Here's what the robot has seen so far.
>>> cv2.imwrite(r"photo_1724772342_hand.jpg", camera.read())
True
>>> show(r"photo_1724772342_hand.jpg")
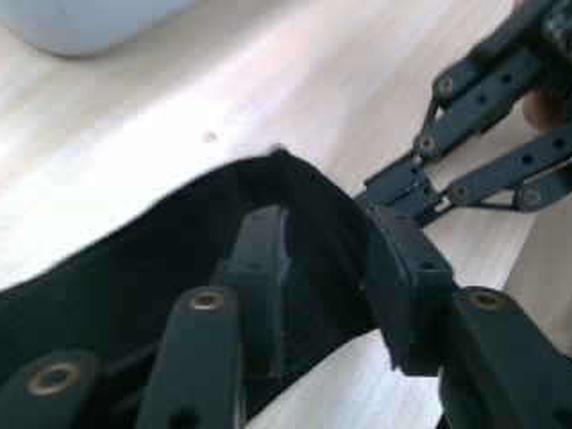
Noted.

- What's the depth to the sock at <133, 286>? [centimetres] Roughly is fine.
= 14
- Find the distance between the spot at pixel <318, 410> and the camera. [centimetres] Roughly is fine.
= 15
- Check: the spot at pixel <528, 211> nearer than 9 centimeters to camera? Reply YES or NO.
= NO
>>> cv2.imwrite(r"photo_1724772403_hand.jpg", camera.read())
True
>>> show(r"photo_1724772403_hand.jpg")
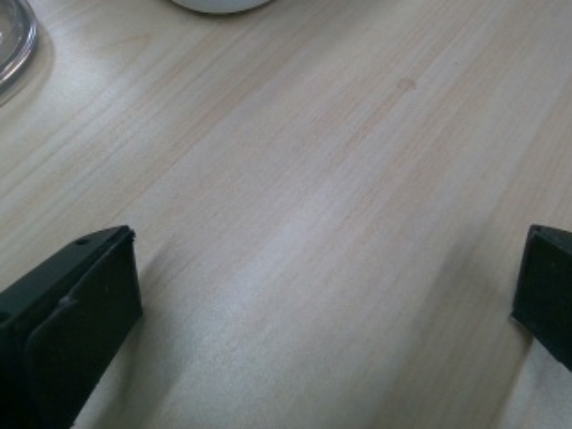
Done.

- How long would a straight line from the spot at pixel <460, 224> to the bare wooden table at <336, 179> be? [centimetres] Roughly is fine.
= 4
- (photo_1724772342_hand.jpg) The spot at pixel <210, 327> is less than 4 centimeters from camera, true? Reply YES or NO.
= NO
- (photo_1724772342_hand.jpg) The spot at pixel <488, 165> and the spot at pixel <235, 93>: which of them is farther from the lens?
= spot at pixel <235, 93>
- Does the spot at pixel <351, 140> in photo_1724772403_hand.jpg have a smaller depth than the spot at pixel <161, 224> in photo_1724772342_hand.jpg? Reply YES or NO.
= YES
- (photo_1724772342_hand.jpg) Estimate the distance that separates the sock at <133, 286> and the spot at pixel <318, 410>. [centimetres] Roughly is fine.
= 8
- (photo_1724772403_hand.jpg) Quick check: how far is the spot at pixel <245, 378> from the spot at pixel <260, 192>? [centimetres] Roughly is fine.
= 5
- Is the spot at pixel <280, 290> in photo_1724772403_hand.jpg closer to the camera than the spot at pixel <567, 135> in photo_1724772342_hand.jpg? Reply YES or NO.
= YES
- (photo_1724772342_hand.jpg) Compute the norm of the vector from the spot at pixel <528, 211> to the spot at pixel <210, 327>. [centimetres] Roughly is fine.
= 12
